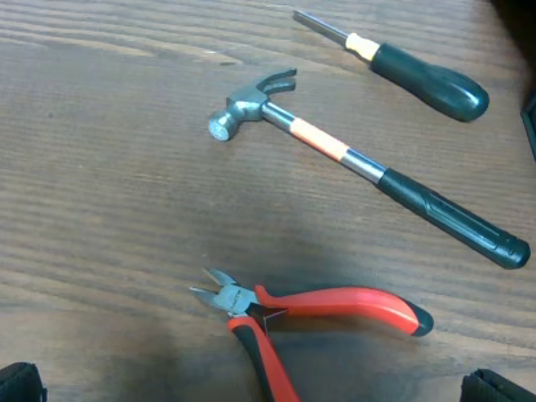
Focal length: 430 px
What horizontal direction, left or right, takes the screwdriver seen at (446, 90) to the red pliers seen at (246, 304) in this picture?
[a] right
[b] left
[b] left
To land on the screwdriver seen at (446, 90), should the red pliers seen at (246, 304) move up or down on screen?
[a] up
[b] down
[a] up
